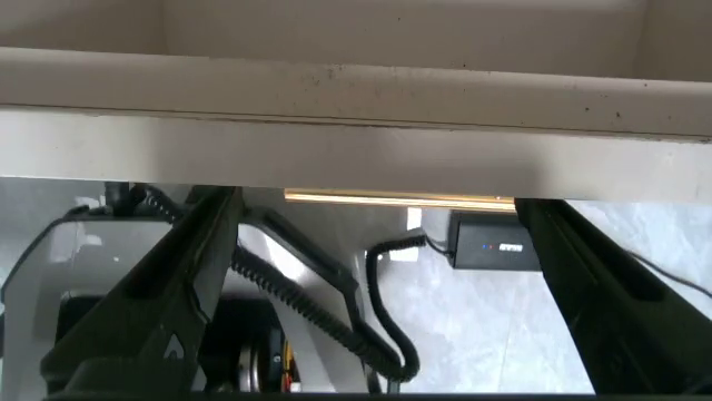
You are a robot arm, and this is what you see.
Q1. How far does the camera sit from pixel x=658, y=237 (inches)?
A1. Looks like 28.7 inches.

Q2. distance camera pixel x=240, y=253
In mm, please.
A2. Maybe 426 millimeters.

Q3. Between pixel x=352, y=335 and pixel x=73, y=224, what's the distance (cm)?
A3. I'd say 36.0 centimeters.

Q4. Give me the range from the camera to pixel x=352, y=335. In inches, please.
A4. The camera is 18.7 inches from pixel x=352, y=335.

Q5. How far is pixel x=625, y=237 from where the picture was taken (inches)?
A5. Maybe 28.5 inches.

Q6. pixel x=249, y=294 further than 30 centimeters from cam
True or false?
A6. true

